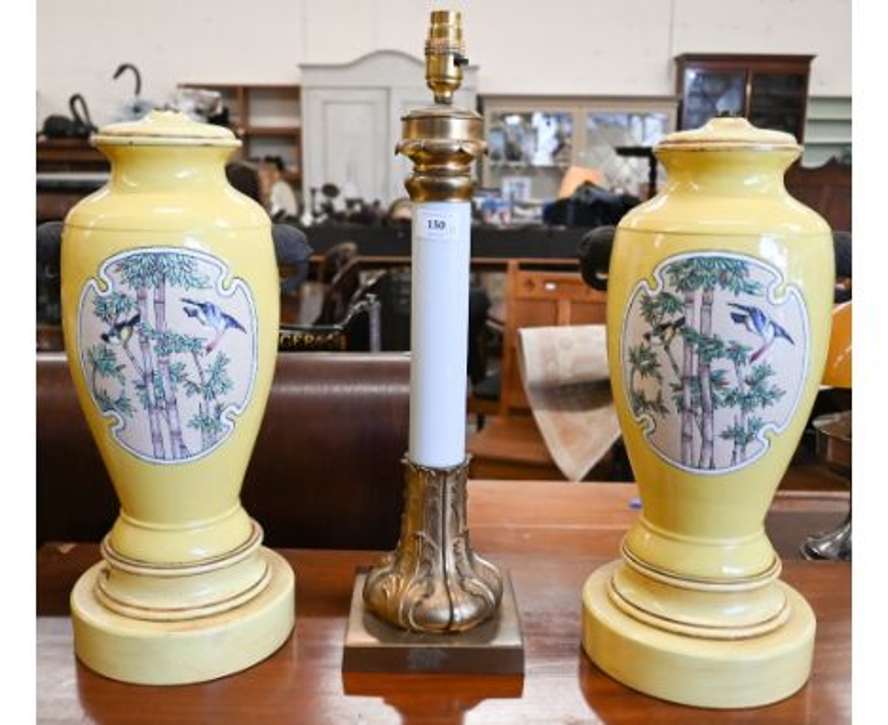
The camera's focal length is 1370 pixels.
To fit around the white opaque glass column, the fingers should spread 1.7 inches.
The maximum extent of the yellow ceramic vase @ (714,420) is roughly 16.2 inches.
Physically, the lid of yellow vase @ (164,131) is about 3.8 inches in length.
From the image, the width of the ornate gilt lamp foot @ (433,593) is estimated at 4.8 inches.
